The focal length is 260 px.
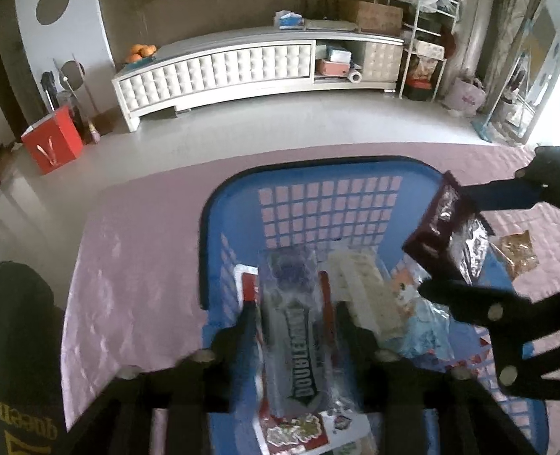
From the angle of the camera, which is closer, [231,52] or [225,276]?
[225,276]

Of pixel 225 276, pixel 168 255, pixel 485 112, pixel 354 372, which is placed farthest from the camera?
pixel 485 112

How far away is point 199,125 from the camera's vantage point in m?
1.241

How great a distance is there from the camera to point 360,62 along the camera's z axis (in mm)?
1266

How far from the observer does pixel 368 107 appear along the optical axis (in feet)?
4.331

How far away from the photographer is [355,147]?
0.385m

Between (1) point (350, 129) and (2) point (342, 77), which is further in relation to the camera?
(2) point (342, 77)

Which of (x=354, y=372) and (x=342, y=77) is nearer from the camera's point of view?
(x=354, y=372)

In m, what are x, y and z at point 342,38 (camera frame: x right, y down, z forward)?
(0.322, -1.043, 1.105)

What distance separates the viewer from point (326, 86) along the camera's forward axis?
135.6 centimetres

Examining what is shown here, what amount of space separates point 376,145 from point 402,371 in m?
0.390

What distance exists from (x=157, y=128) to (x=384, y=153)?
4.314 feet

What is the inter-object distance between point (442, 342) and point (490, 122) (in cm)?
198.3

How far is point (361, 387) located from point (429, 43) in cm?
175.4

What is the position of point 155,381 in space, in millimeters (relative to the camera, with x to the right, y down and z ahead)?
(-43, 52, 69)

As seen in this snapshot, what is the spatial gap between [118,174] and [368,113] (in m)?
1.348

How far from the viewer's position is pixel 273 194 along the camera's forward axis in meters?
0.178

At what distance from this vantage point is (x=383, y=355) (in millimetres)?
76

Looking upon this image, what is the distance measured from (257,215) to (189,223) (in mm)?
155

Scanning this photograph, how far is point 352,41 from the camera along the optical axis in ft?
3.904

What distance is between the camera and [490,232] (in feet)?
0.416

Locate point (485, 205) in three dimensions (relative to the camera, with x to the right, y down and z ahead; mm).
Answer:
(125, -15, 120)

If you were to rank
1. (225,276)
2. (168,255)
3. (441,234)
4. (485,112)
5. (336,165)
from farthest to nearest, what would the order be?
(485,112), (168,255), (336,165), (225,276), (441,234)
